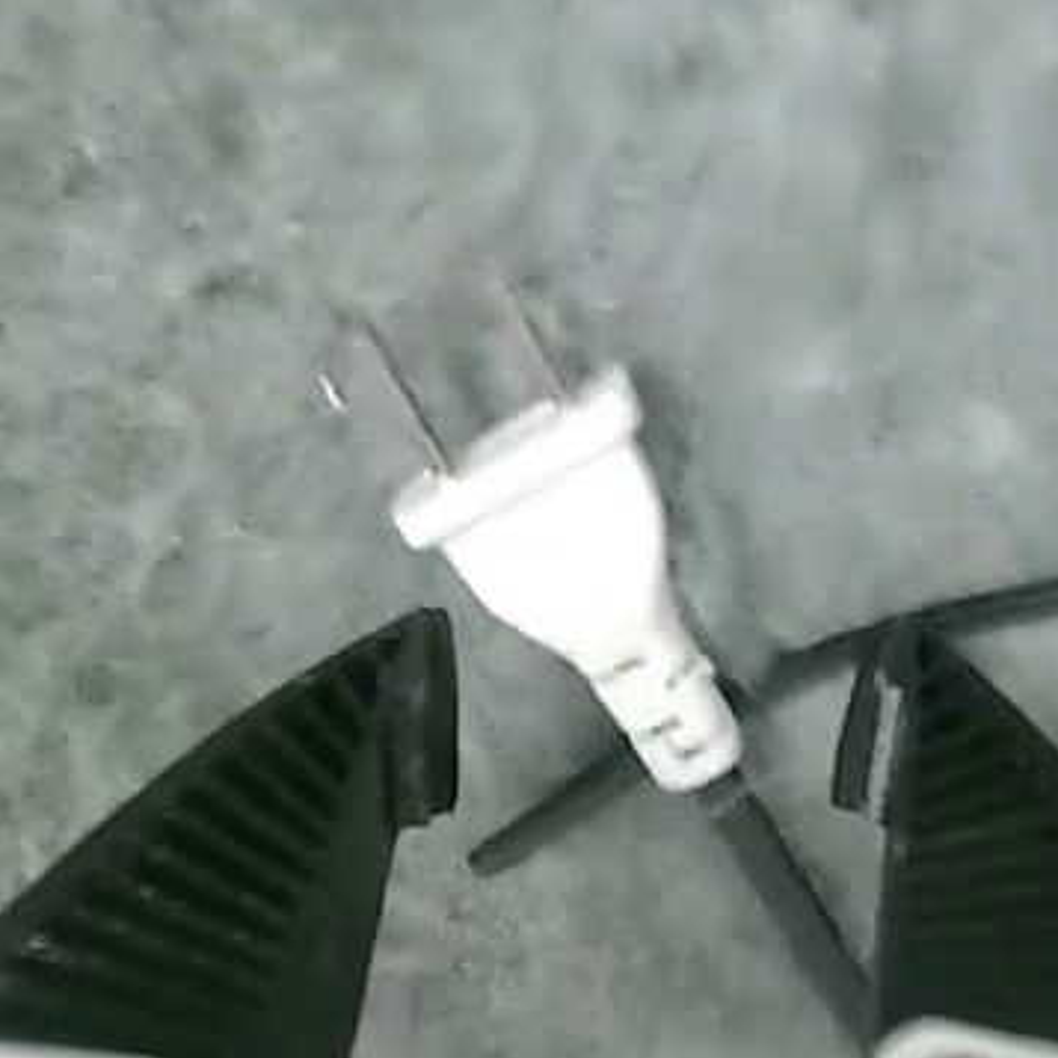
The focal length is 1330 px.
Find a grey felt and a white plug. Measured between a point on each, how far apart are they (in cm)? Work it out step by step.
Grey felt: pixel (964, 90), depth ~ 11.4 cm
White plug: pixel (549, 514), depth ~ 13.0 cm
Gap across the image ~ 5.1 cm
Depth gap = 13.0 - 11.4 = 1.6 cm
Distance = sqrt(gap across the image**2 + depth gap**2) = sqrt(5.1**2 + 1.6**2) = 5.3 cm
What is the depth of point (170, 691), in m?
0.163
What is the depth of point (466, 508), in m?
0.130
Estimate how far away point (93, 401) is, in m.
0.149
